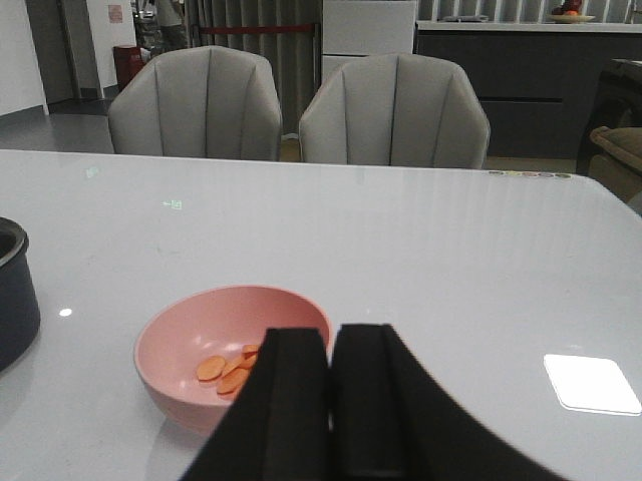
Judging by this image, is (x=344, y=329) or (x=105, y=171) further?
(x=105, y=171)

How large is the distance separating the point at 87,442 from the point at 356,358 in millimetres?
298

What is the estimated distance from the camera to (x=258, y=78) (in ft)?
4.11

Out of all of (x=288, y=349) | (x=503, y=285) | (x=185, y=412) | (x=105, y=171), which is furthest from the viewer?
(x=105, y=171)

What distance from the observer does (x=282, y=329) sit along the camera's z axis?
11.3 cm

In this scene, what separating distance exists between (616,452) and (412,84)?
1.02 m

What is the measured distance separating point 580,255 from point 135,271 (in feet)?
1.65

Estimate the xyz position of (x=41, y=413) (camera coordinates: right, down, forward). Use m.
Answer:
(-0.200, 0.129, 0.349)

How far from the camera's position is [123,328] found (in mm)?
443

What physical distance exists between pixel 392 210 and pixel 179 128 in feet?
2.72

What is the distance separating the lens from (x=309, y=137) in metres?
1.18

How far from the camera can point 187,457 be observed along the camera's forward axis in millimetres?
315

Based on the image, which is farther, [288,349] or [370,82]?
[370,82]

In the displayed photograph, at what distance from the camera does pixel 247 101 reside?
4.146ft

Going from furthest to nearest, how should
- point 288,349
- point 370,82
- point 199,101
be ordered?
point 199,101, point 370,82, point 288,349

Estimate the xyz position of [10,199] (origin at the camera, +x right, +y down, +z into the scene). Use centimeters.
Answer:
(-46.6, -4.5, 73.5)

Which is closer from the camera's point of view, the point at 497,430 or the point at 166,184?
the point at 497,430

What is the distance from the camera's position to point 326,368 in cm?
10.0

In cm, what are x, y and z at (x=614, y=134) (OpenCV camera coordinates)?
(79.2, -26.2, 135.9)

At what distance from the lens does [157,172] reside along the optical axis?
85.1 centimetres

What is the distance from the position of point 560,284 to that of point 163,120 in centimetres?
109.7

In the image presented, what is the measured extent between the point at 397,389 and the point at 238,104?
1266 millimetres

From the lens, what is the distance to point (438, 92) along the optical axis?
1181 mm
